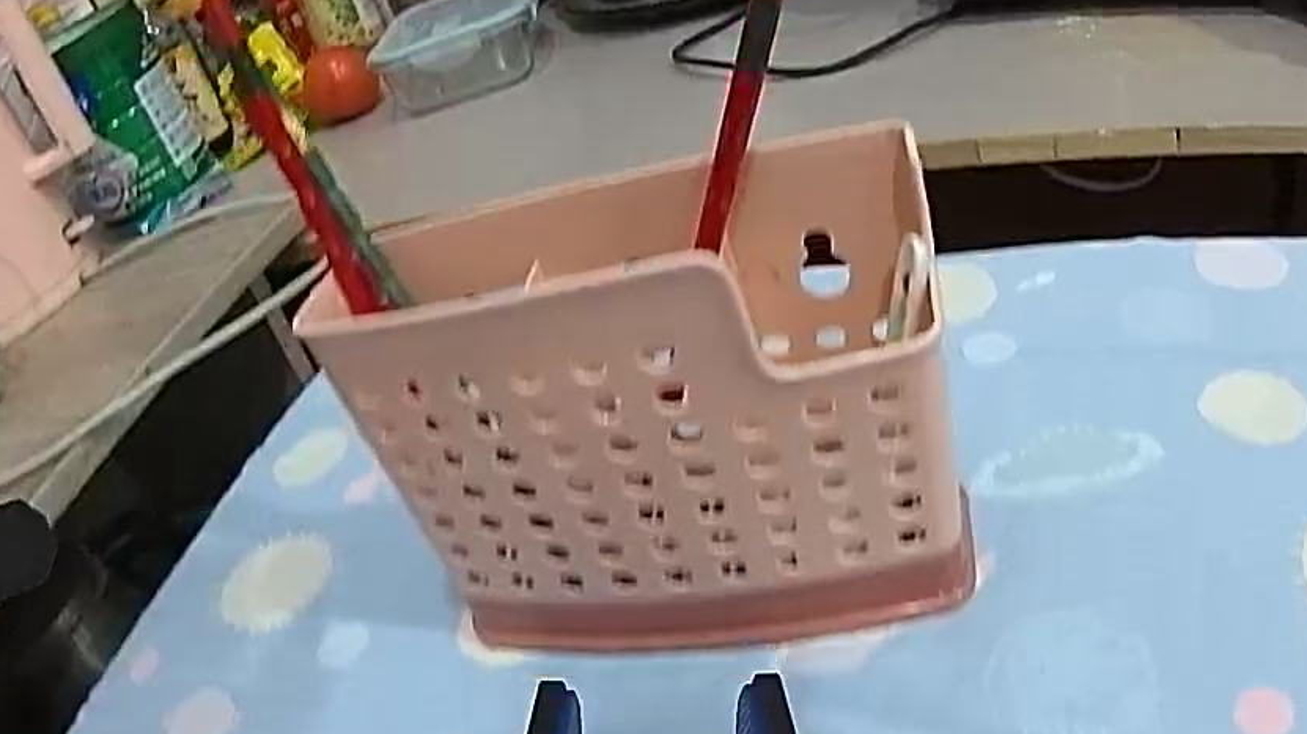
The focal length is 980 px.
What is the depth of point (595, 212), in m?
0.299
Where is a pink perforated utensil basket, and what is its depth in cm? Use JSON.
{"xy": [636, 442], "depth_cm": 27.8}
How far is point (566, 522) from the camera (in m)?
0.306
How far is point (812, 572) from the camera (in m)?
0.307
